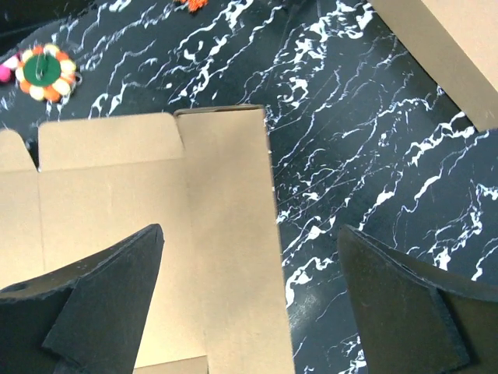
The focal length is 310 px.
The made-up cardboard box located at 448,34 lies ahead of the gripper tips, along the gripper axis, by 0.303 metres.
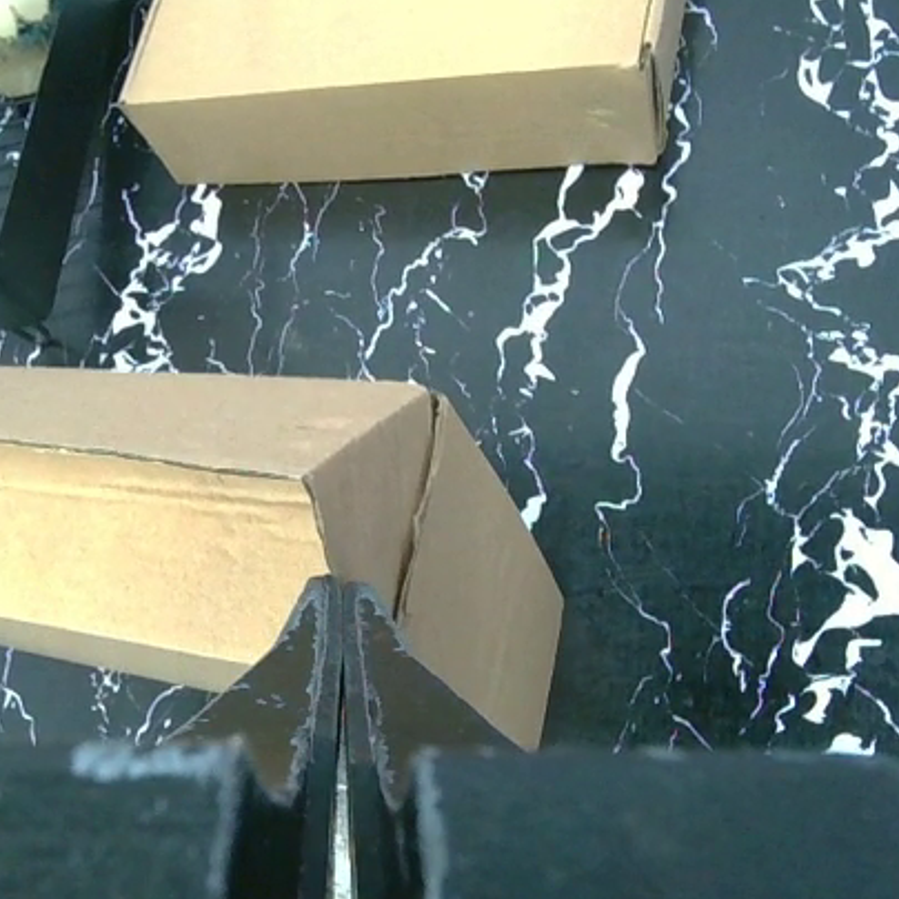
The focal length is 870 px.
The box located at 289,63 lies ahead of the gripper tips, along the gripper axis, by 0.329 metres.
